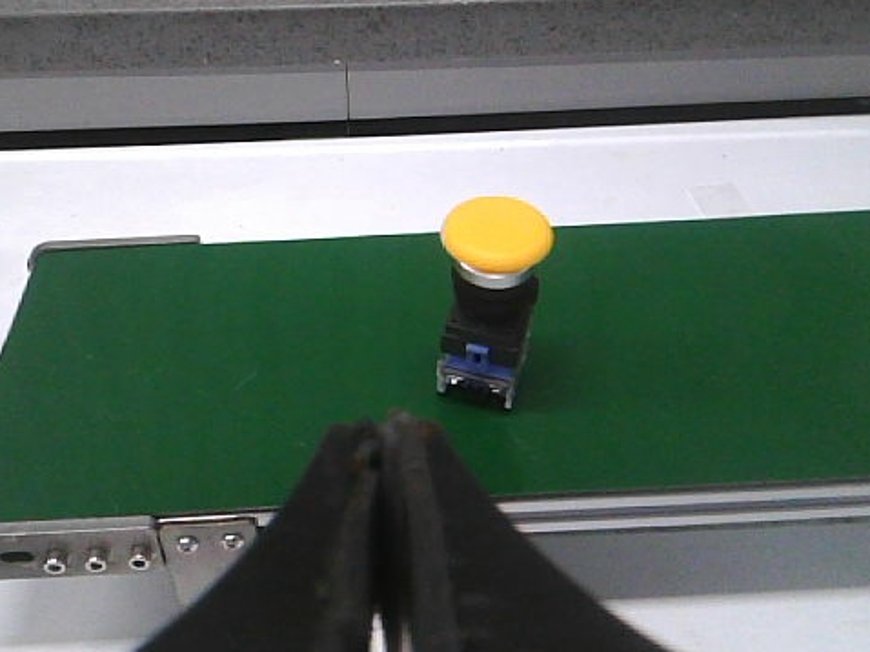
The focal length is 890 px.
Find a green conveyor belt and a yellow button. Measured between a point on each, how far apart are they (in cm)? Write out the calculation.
Green conveyor belt: pixel (173, 379), depth ≈ 35.5 cm
Yellow button: pixel (495, 234), depth ≈ 29.8 cm
Difference in the image plane ≈ 13.2 cm
Depth difference = 35.5 - 29.8 = 5.7 cm
Total distance = √(difference in the image plane² + depth difference²) = √(13.2² + 5.7²) = 14.4 cm
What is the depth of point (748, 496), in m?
0.31
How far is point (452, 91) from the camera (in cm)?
59.8
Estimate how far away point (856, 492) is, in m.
0.31
